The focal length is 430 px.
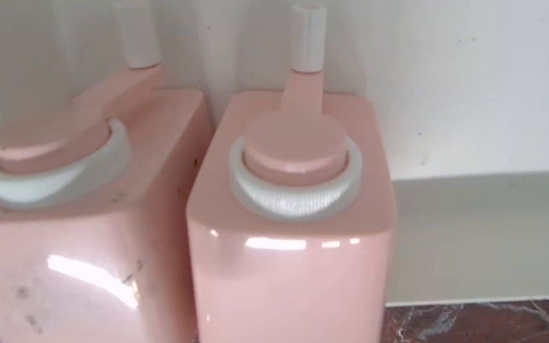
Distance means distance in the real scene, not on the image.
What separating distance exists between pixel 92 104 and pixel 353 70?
91 mm

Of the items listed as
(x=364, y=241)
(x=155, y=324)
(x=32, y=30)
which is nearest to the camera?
(x=364, y=241)

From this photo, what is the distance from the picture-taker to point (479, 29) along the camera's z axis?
0.150m

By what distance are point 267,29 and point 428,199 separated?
96 millimetres

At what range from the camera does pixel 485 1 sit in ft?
0.476

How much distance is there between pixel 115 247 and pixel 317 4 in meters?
0.099

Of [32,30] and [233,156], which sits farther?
[32,30]

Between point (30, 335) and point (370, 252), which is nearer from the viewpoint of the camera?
point (370, 252)

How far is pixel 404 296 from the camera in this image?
0.542 ft

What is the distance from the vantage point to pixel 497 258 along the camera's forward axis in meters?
0.170

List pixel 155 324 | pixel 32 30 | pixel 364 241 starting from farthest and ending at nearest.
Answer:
pixel 32 30 > pixel 155 324 > pixel 364 241

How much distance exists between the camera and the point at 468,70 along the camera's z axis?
15.8 cm

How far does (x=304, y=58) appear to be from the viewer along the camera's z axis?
0.468 ft

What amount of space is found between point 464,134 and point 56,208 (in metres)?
0.148

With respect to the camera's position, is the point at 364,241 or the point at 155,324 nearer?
the point at 364,241

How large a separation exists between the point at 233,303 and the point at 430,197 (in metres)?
0.105

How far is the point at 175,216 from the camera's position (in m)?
0.125

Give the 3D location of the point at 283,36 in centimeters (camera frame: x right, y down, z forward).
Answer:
(0.4, -4.7, 15.7)

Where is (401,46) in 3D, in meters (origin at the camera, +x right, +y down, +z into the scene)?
(0.048, -0.044, 0.155)

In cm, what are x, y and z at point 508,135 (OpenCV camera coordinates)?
(9.8, -1.4, 17.1)

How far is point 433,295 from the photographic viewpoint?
165 millimetres

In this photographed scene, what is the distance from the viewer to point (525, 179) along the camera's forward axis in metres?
0.180

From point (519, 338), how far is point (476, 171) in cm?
11.4
